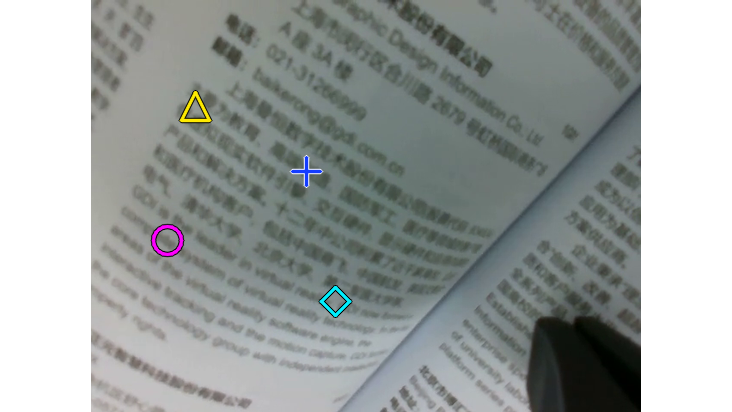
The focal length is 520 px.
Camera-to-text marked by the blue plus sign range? 9.9 cm.
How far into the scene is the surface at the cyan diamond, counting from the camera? 11.5 cm.
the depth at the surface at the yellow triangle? 9.5 cm.
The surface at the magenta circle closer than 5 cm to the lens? No.
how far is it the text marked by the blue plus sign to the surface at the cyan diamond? 3.2 cm.
